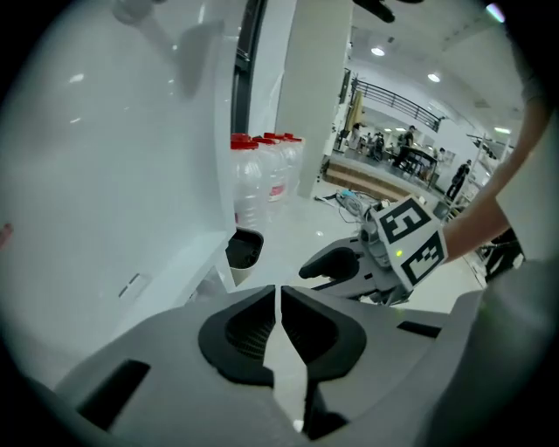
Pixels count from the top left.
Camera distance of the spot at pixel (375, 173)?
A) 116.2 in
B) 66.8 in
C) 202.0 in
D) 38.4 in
B) 66.8 in
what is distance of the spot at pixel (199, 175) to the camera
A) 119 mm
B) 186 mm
A) 119 mm
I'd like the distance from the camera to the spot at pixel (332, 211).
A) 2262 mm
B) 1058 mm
B) 1058 mm
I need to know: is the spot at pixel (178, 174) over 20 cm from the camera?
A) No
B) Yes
A) No
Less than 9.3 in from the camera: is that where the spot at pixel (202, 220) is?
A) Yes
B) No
A) Yes
